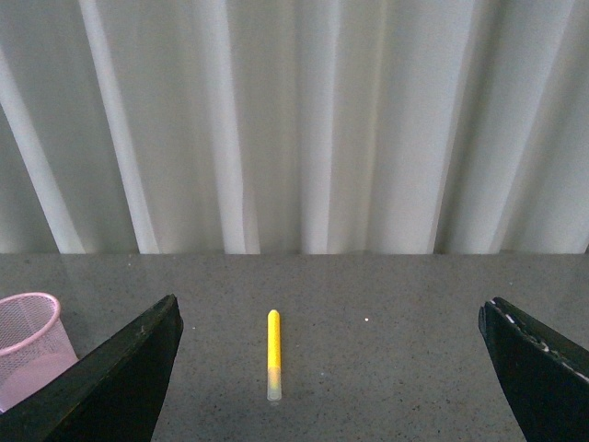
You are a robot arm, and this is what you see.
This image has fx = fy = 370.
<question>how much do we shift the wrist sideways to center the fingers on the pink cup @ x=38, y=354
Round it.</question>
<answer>0.27 meters left</answer>
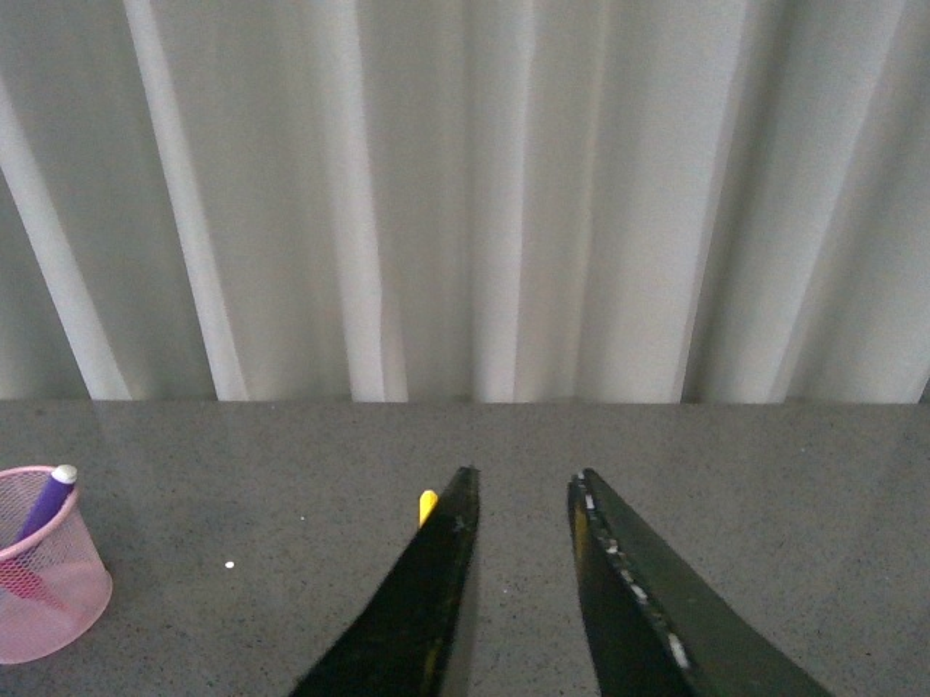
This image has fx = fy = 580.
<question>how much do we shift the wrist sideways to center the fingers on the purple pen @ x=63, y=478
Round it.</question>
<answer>0.26 meters left</answer>
